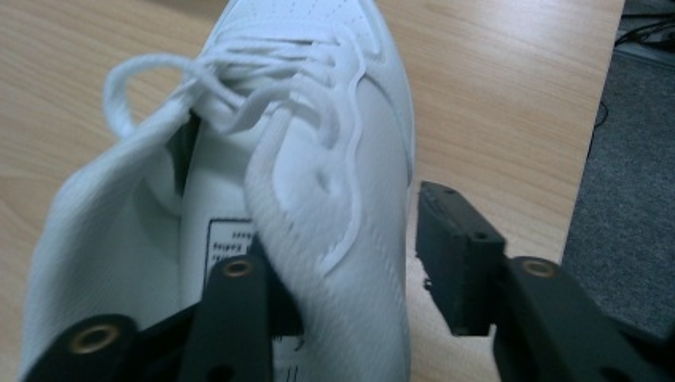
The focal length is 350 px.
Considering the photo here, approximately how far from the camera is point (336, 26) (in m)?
0.135

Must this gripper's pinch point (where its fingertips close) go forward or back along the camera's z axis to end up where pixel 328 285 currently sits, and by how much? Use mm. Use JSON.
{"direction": "back", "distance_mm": 42}

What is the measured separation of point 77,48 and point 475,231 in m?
0.288

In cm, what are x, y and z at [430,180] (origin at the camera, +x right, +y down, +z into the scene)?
(4.9, -0.5, 18.1)

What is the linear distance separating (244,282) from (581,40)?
25.2cm

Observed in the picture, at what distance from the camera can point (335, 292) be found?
7.1 cm

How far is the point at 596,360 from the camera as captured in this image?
48 mm

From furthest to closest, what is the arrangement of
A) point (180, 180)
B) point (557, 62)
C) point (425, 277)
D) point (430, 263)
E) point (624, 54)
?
point (624, 54), point (557, 62), point (425, 277), point (180, 180), point (430, 263)

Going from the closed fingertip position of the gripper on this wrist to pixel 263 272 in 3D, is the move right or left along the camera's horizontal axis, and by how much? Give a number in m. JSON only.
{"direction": "left", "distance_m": 0.023}

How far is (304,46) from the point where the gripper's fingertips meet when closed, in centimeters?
6.2

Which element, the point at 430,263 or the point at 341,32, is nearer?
the point at 430,263

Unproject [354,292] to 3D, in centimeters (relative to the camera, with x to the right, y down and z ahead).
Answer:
(0.4, 2.1, 7.2)

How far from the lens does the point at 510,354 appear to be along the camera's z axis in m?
0.068

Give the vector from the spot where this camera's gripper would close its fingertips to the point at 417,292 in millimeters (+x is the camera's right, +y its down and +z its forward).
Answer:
(28, 40, 46)

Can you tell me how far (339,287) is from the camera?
0.071m

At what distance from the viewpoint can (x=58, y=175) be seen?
19.5 centimetres

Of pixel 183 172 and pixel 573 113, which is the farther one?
pixel 573 113

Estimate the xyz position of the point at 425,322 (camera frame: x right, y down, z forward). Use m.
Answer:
(0.039, 0.058, 0.153)

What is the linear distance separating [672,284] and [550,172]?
891 millimetres

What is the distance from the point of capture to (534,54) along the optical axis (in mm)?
212

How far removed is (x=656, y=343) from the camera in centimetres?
6.0

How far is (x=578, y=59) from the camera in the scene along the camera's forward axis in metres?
0.208

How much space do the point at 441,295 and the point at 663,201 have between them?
42.32 inches

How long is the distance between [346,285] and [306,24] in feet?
0.343

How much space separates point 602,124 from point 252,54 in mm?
1113

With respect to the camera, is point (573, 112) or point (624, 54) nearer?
point (573, 112)

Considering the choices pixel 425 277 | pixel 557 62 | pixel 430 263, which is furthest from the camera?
pixel 557 62
